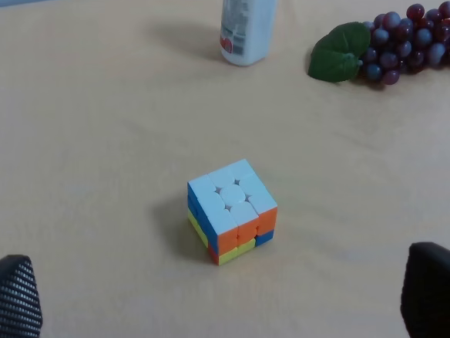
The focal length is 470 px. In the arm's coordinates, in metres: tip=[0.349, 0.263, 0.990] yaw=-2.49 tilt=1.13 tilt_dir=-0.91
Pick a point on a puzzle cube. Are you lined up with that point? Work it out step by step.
Puzzle cube: pixel (230, 212)
Going straight down, the gripper lands: below the image
Error right in the image ≈ 0.011 m
Error up in the image ≈ 0.155 m
Image right, in the arm's axes = (cos(yaw), sin(yaw)) = (cos(-2.49), sin(-2.49)) = (-0.795, -0.606)
Image up, in the arm's axes = (-sin(yaw), cos(yaw)) = (0.606, -0.795)
Move = error right * image right + error up * image up = 0.011 * (-0.795, -0.606) + 0.155 * (0.606, -0.795) = (0.085, -0.130) m
Goal = tip + move = (0.349, 0.263) + (0.085, -0.130) = (0.434, 0.133) m
Length of the move = sqrt(0.085^2 + (-0.130)^2) = 0.155 m
Lined up (within 0.02 m)? 0.155 >= 0.02, so no
